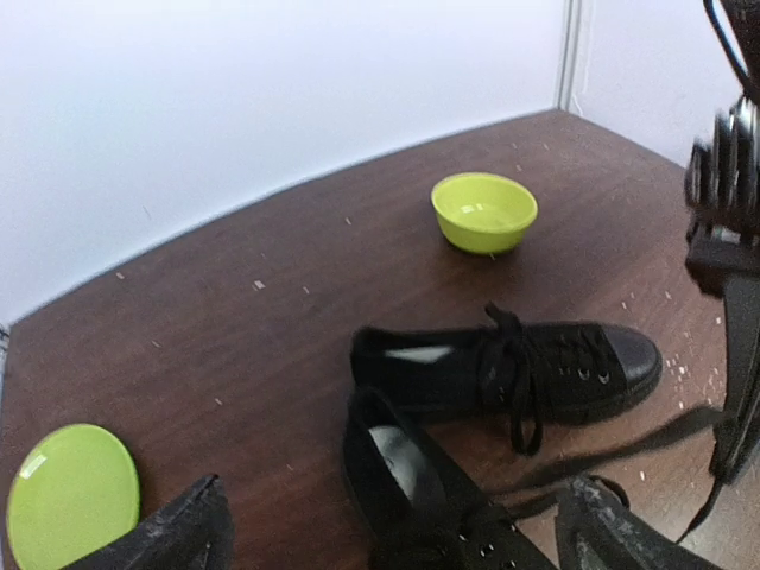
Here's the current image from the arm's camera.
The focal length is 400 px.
[request] Determine if the green bowl at x=482, y=211 is positioned left of the end effector. Reply YES or NO.
[reply] NO
